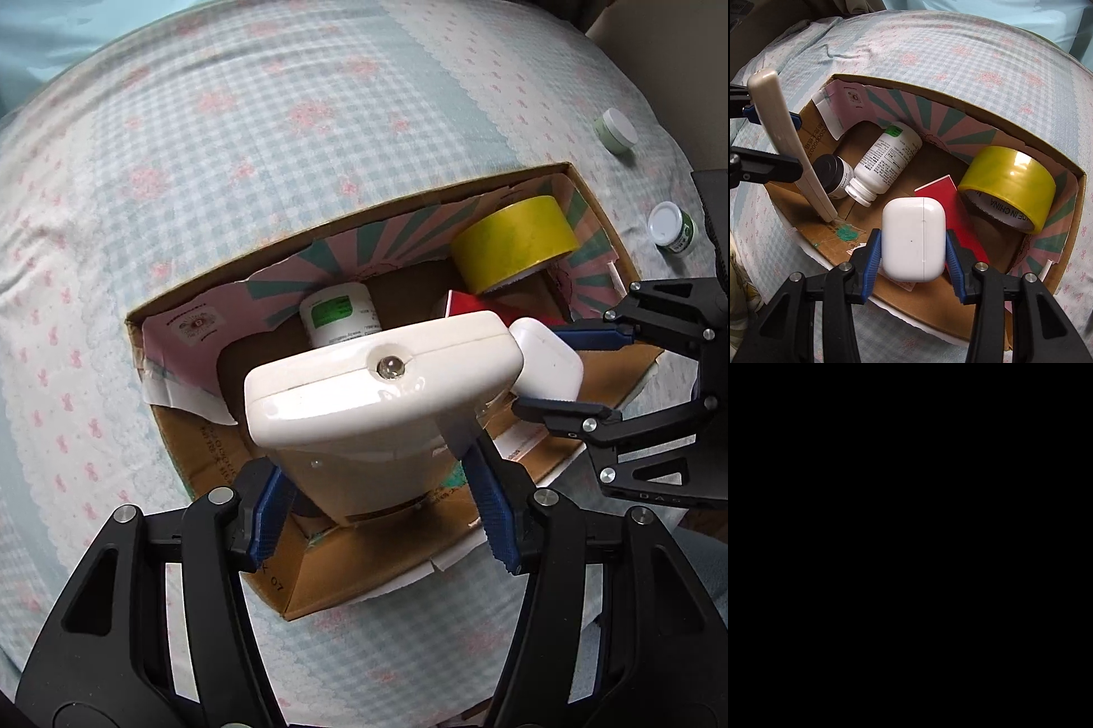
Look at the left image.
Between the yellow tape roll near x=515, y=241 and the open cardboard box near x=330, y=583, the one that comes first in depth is the open cardboard box.
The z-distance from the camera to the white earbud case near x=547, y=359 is 164 mm.
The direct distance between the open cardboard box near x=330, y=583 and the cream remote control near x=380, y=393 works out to 137 mm.
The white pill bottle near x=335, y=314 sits 213 mm from the camera.
